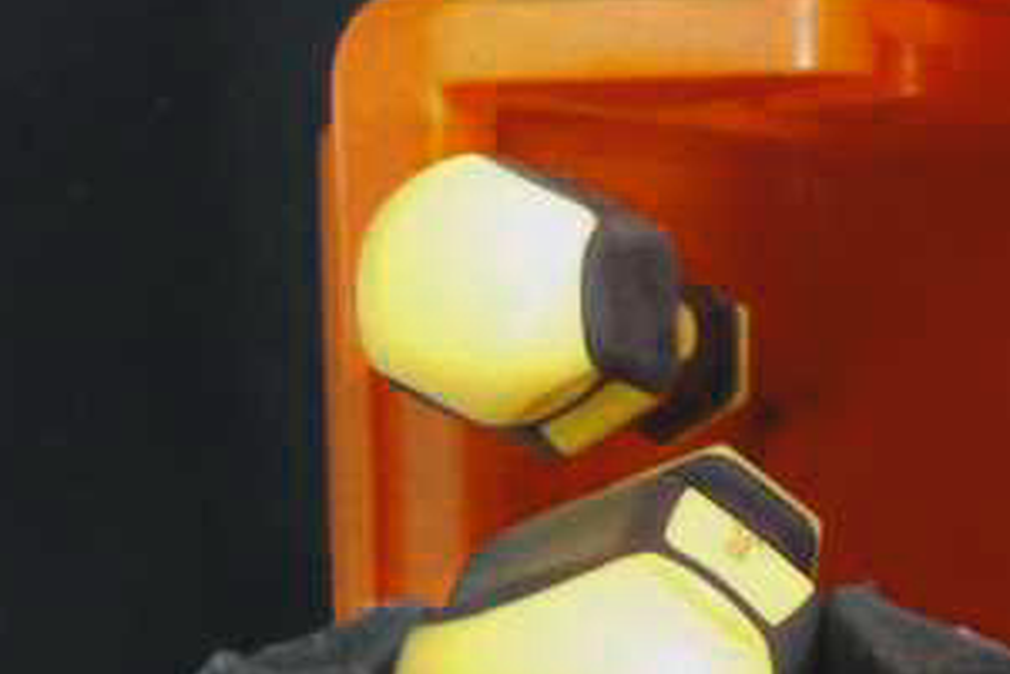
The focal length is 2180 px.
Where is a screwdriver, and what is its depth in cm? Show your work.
Location: (525, 303)
Edge pixels: (510, 428), (602, 194)
Size in the image = √((602 − 510)² + (428 − 194)²) = 251 px
True size ≈ 2.4 cm
Depth = focal length × true size / size in the image = 2180 × 2.4 / 251 = 20.8 cm
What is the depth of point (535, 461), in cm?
24.9
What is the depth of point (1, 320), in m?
0.39
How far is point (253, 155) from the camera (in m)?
0.44
